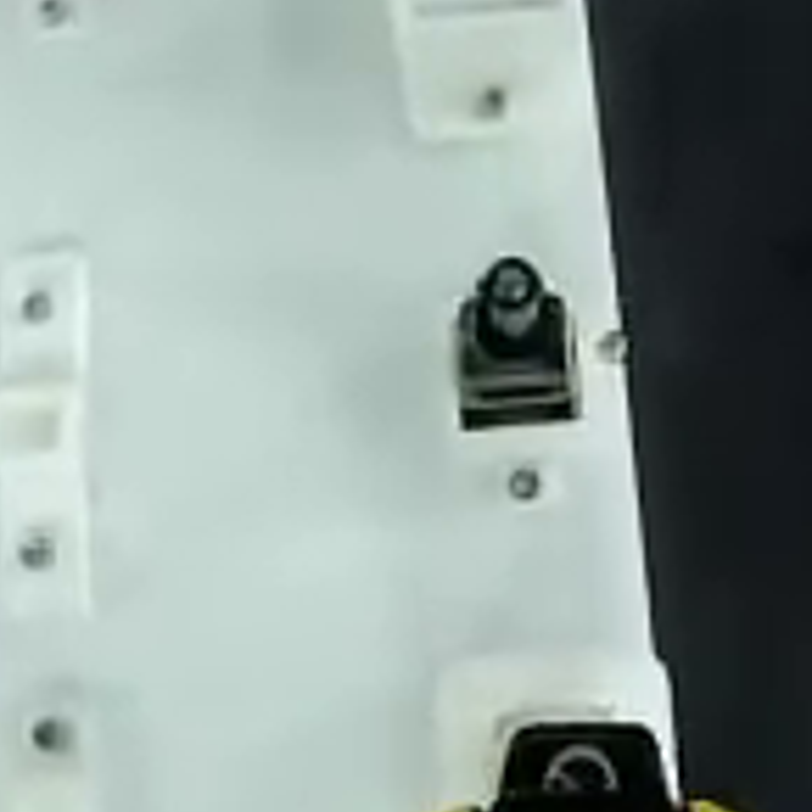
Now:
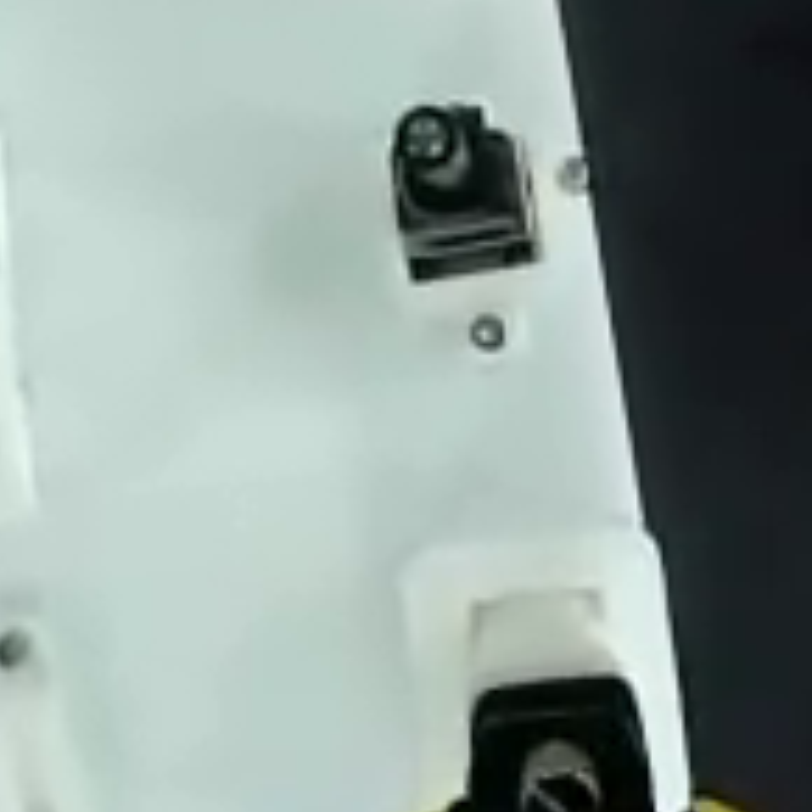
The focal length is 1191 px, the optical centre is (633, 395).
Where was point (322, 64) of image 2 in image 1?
[391, 229]
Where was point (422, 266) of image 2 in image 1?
[473, 415]
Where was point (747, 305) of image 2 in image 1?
[761, 475]
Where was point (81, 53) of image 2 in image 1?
[171, 195]
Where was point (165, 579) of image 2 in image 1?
[208, 683]
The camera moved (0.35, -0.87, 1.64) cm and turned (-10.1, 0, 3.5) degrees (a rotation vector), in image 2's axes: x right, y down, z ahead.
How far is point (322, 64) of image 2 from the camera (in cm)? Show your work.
Same point in image 1: (391, 229)
Lens distortion: too large to triangulate
Depth ≈ 16.2 cm
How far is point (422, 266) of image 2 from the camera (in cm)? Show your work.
Same point in image 1: (473, 415)
Lens distortion: small
With the camera's turn undone = (473, 415) rotated by (10.1, 0, -3.5) degrees = (466, 213)
Parallax in y = 213 - 266 = -53 px
Pixels from centre = 213 - 395 = -182 px
Depth = (focal length × move down - pixels from centre × move ahead) / parallax = (1191 × (-0.87) - (-182) × 1.64) / (-53) = (-1036.17 - (-298.48)) / (-53) = -737.69 / (-53) = 13.9 cm
